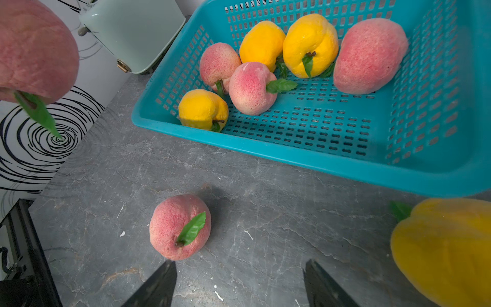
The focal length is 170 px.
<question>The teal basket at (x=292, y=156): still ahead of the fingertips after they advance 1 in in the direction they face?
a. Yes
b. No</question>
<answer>a. Yes</answer>
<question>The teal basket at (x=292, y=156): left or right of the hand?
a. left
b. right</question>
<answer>b. right</answer>
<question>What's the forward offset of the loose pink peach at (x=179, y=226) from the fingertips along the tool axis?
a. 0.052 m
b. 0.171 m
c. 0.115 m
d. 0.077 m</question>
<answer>d. 0.077 m</answer>
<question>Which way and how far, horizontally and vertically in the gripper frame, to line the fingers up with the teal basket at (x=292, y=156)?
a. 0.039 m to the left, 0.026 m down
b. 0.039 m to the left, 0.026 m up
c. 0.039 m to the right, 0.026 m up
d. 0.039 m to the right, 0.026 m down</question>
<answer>c. 0.039 m to the right, 0.026 m up</answer>
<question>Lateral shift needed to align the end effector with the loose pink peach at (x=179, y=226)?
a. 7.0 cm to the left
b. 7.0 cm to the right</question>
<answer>a. 7.0 cm to the left</answer>
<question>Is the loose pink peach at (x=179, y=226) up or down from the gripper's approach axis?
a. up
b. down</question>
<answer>b. down</answer>
